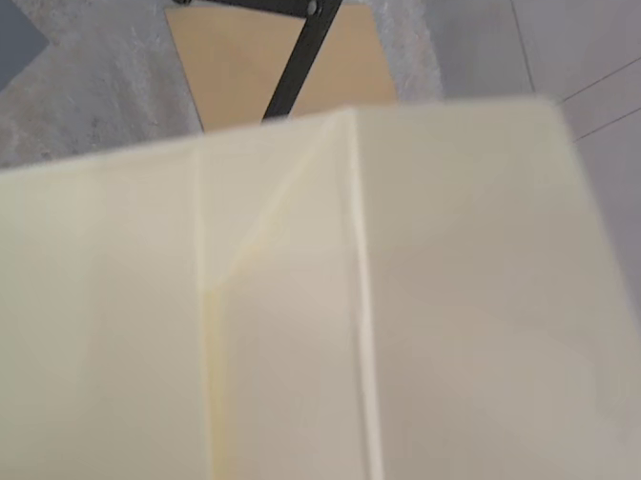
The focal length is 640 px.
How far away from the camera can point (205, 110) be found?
47.7cm

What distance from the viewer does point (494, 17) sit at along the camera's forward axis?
28.62 inches

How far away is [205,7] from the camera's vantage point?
19.87 inches

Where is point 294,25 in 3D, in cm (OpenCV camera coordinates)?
(-2.6, -15.4, 55.9)

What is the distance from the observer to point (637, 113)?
636 mm

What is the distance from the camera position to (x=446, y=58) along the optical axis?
767 mm

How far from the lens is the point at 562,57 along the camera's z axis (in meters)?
0.681

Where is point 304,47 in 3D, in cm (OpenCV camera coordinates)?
(-1.2, -9.2, 37.2)

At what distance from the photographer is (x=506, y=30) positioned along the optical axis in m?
0.720

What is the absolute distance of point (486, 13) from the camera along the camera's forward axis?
0.733 meters

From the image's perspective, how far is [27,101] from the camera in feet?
1.285
